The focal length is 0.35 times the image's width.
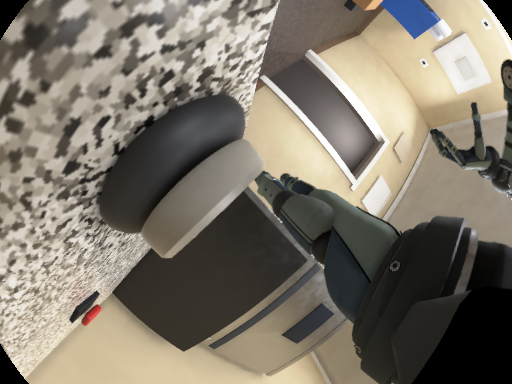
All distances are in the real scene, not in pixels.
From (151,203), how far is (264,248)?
1.572 feet

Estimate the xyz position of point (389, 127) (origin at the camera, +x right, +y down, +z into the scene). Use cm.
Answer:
(242.8, -117.3, 248.2)

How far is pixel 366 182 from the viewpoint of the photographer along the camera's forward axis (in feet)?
7.894

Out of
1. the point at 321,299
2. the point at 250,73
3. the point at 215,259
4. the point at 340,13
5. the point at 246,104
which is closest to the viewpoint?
the point at 250,73

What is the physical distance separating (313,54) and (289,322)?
3.351 meters

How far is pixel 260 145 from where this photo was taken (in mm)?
2190

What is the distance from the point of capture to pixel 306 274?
2.254 ft

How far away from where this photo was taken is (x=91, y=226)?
0.254 feet

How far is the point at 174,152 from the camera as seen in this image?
71 millimetres

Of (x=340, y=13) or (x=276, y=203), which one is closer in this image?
(x=276, y=203)

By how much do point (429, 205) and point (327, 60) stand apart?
2863 mm

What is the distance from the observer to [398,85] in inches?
100.50

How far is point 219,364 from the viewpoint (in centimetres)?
61.4

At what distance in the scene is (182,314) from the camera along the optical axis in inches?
19.37

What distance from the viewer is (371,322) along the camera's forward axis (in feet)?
0.109

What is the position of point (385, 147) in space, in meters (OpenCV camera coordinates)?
(2.179, -0.749, 2.406)

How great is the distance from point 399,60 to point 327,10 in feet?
8.001

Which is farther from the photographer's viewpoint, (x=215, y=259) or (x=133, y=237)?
(x=215, y=259)

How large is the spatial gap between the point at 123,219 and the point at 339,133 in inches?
116.98

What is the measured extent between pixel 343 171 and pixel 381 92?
6.580 feet

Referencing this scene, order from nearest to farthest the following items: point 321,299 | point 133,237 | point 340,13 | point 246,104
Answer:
point 246,104 → point 133,237 → point 321,299 → point 340,13

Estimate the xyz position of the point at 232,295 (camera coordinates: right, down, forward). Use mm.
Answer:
(-76, 337, 514)
